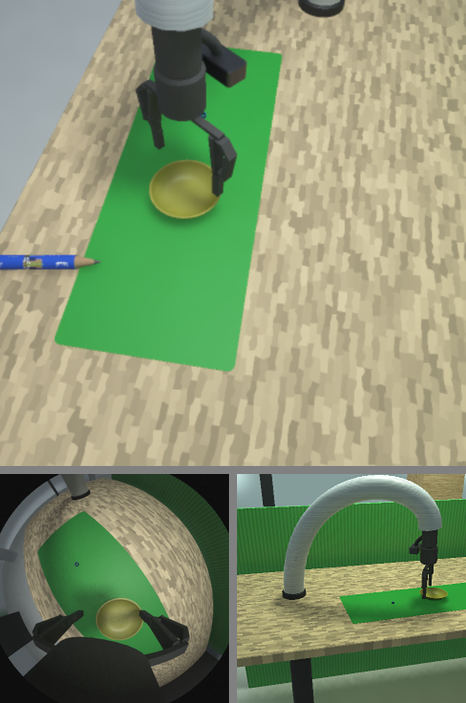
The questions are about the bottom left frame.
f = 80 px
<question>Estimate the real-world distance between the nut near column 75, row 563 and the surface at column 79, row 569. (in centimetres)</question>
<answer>1.9</answer>
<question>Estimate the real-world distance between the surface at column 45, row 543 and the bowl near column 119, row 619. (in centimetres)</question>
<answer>33.3</answer>
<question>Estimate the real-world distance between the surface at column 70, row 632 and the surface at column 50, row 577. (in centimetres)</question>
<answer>16.6</answer>
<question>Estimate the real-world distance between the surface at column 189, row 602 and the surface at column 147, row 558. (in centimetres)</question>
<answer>20.2</answer>
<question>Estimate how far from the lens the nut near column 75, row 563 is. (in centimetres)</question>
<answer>16.5</answer>
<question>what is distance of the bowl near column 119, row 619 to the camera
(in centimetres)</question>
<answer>16.9</answer>
